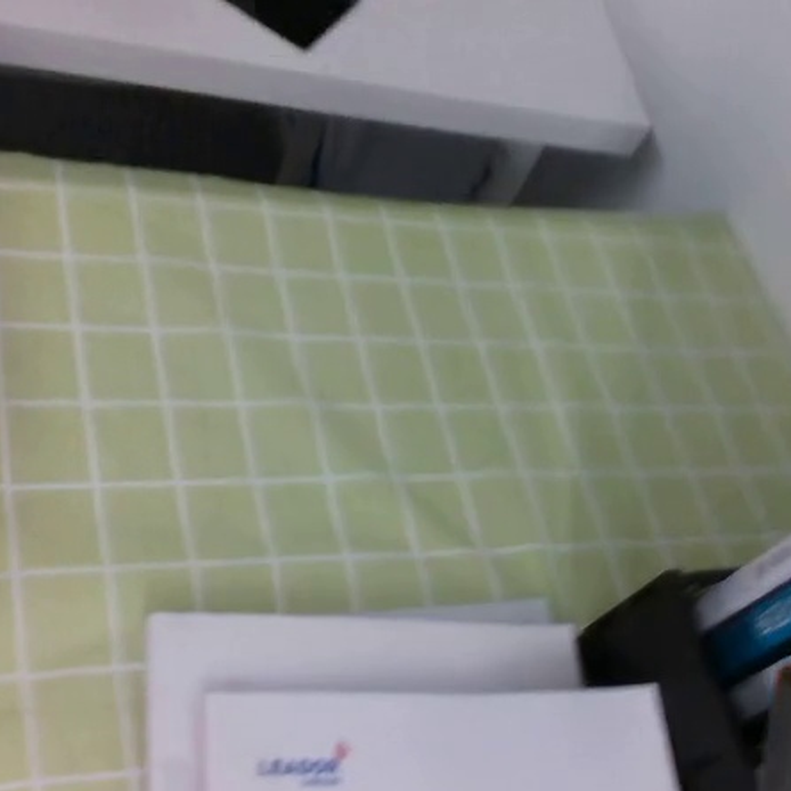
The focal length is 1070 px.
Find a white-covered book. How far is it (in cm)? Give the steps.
Location: (535, 774)
Endpoints: (205, 770), (674, 770)
Apparent size = 674 - 205 = 469 px
Real size ~ 22.1 cm
Depth = focal length * real size / apparent size = 1070 * 22.1 / 469 = 50.4 cm
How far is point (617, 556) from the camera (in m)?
0.614
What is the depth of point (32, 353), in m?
0.543
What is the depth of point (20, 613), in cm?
47.7
